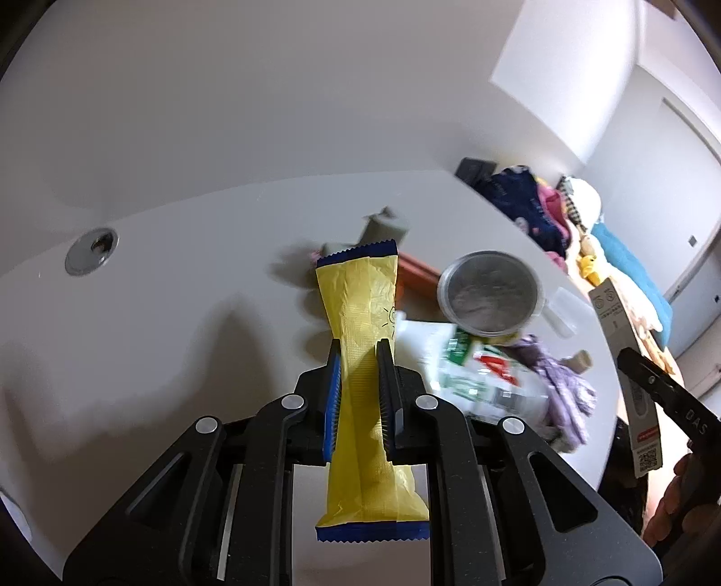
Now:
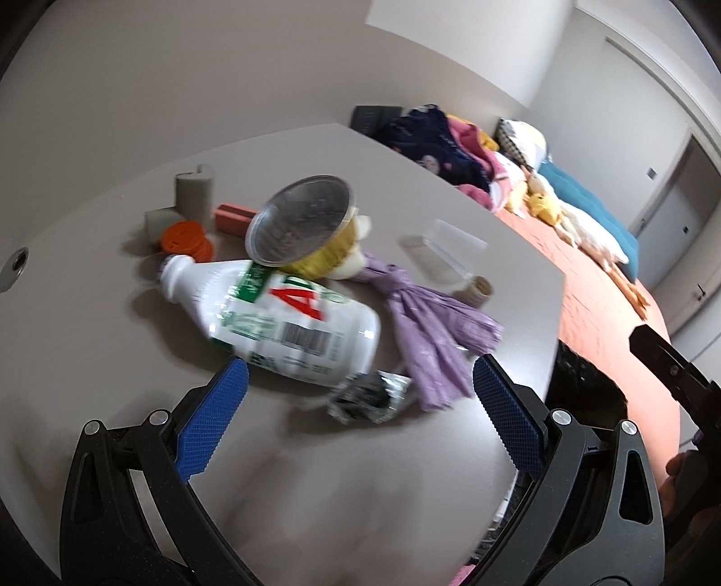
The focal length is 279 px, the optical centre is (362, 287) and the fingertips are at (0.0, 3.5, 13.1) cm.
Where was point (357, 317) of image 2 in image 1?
[538, 384]
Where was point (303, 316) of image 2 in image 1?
[504, 381]
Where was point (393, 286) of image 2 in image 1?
[537, 356]
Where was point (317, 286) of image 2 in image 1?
[504, 355]
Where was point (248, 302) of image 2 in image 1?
[458, 365]
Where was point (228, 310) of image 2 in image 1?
[445, 372]
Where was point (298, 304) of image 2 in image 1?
[498, 370]
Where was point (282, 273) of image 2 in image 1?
[479, 340]
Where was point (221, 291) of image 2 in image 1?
[437, 353]
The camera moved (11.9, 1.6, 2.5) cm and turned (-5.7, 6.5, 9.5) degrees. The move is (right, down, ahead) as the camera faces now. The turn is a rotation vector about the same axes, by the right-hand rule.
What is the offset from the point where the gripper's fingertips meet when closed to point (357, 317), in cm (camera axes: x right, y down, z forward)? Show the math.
In image 1: (538, 384)
Lens distortion: too large to triangulate
Depth ≈ 16.0 cm
Right of the camera = (x − centre x) × depth / focal length = (357 − 362) × 16.0 / 279 = -0.3 cm
Down from the camera = (y − centre y) × depth / focal length = (317 − 287) × 16.0 / 279 = 1.7 cm
Offset = (right, down, depth) − fingertips = (-0.3, 1.7, 16.0) − (0.0, 3.5, 13.1) = (-0.3, -1.8, 2.9) cm
Between the fingers? no
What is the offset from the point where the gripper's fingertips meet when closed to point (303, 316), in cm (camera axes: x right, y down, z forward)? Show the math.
In image 1: (504, 381)
Lens distortion: too large to triangulate
Depth ≈ 15.5 cm
Right of the camera = (x − centre x) × depth / focal length = (303 − 362) × 15.5 / 279 = -3.3 cm
Down from the camera = (y − centre y) × depth / focal length = (316 − 287) × 15.5 / 279 = 1.6 cm
Offset = (right, down, depth) − fingertips = (-3.3, 1.6, 15.5) − (0.0, 3.5, 13.1) = (-3.3, -1.9, 2.4) cm
Between the fingers? no
